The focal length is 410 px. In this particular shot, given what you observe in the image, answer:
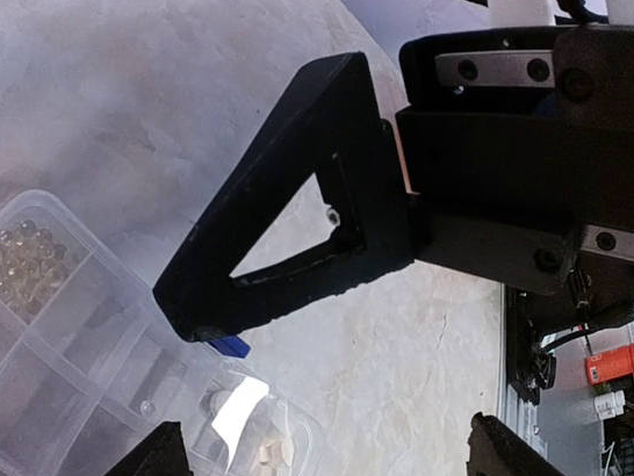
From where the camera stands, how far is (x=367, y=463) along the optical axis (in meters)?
0.172

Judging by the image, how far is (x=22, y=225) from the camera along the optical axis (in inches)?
4.14

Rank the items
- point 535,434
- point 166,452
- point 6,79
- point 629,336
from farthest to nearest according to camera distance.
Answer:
point 629,336
point 535,434
point 6,79
point 166,452

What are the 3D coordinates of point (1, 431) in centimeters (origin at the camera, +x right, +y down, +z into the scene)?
(-8.6, 5.2, 7.9)

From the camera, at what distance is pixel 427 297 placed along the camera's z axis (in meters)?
0.265

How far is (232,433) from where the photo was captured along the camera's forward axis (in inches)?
5.22

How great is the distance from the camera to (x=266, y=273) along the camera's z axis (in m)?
0.090

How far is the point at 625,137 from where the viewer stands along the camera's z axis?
6.7cm

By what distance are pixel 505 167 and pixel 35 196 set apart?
14.0 centimetres

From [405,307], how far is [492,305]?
0.517 feet

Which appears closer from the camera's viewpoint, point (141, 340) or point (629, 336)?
point (141, 340)

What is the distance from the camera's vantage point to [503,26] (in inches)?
3.73

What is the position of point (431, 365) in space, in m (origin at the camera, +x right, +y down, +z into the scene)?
(0.071, 0.079, 0.240)

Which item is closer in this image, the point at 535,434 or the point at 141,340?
the point at 141,340

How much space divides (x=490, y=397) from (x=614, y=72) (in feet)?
0.944

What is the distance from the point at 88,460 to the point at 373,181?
114mm

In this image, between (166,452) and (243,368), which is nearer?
(166,452)

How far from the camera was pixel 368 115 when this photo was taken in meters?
0.100

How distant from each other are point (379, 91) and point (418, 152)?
0.815 ft

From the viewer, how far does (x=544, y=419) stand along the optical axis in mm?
355

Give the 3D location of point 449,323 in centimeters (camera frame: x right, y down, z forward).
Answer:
(9.5, 6.1, 27.8)

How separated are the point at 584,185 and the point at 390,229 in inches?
2.14

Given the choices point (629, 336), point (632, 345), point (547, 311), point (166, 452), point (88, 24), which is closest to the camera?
point (166, 452)
